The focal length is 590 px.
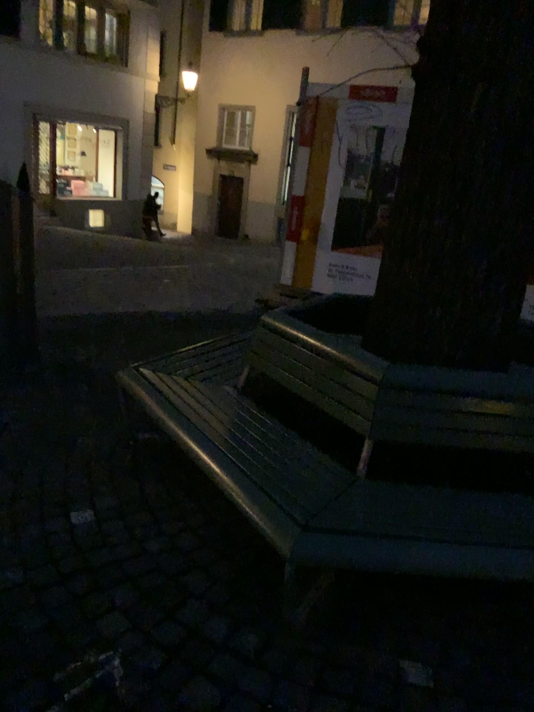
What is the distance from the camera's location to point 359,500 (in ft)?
6.03

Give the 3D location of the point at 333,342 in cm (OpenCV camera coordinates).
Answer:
(27, -2, 240)

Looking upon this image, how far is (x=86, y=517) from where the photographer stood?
7.27 ft

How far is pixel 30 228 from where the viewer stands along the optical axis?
3.55 meters

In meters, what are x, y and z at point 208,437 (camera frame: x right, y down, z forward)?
(-0.20, 0.31, 2.09)

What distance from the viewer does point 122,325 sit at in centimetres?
477

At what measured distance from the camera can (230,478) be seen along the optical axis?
1.86 m

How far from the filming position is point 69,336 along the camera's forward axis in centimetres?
435

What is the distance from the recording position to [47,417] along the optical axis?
3.06 metres

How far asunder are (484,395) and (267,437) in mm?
784

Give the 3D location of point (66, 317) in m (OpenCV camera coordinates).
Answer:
(-1.60, -0.25, 4.75)

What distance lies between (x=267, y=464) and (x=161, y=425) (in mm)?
502

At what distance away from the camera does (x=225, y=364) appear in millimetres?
3068

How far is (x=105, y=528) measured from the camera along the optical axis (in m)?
2.15
